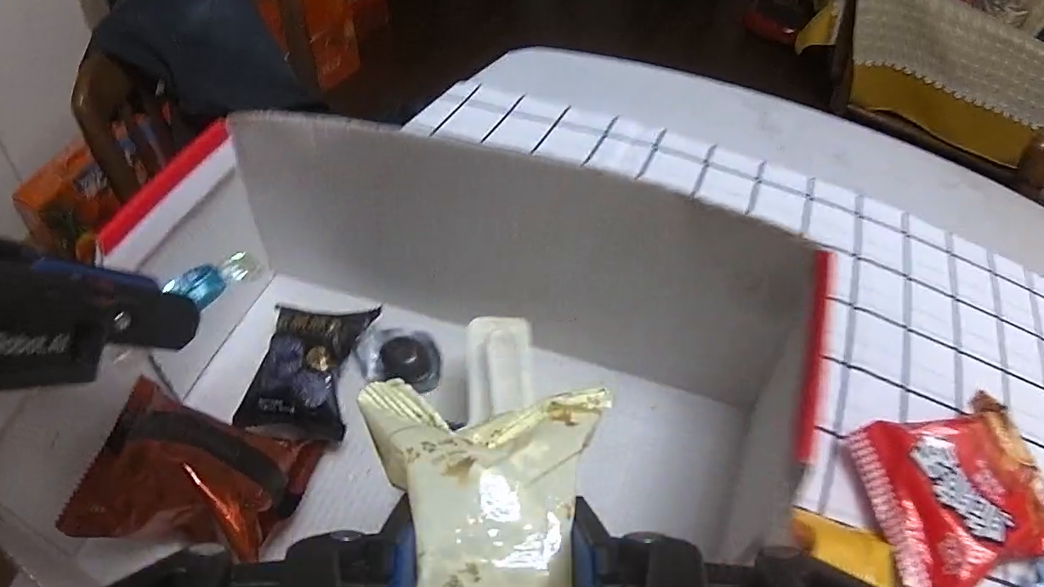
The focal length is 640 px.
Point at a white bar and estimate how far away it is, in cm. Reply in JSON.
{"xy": [501, 362], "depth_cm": 25.9}
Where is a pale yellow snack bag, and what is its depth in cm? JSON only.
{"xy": [484, 515], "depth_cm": 12.7}
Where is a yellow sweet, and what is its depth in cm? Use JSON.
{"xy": [849, 553], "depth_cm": 22.2}
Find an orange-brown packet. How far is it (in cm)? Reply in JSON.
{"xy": [186, 489], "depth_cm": 22.2}
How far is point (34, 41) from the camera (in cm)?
123.8
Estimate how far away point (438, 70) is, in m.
1.97
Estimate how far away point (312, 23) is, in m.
1.76
